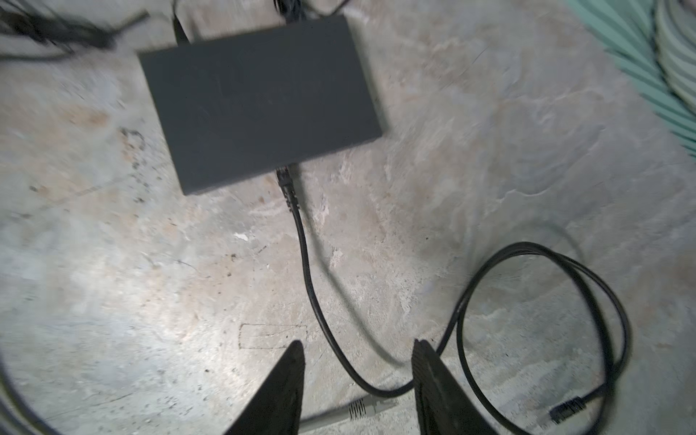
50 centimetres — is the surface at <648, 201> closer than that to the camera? Yes
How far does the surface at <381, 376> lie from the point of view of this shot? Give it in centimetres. 22.2
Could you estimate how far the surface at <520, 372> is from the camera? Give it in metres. 0.249
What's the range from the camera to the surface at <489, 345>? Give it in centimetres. 24.4
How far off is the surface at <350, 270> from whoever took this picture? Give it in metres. 0.222
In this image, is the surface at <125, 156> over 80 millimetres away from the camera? Yes
